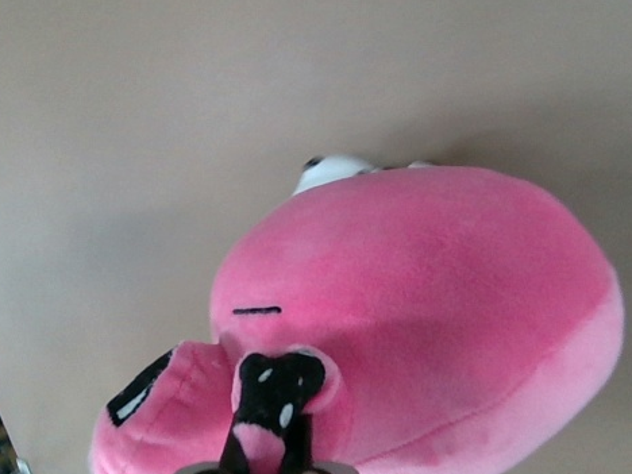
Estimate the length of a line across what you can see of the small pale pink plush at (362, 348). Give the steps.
Actual size ≈ 19.6 cm
Opposite edges: (91, 460), (601, 251)
Apparent size = sqrt((601 - 91)^2 + (460 - 251)^2) = 551 px
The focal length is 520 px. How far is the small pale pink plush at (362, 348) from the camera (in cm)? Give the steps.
Distance = focal length * actual size / apparent size = 520 * 19.6 / 551 = 18.5 cm
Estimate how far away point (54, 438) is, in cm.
128.8
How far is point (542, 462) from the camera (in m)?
0.568
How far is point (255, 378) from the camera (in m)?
0.144
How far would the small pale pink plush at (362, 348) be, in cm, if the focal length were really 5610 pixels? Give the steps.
Distance = focal length * actual size / apparent size = 5610 * 19.6 / 551 = 199.6 cm
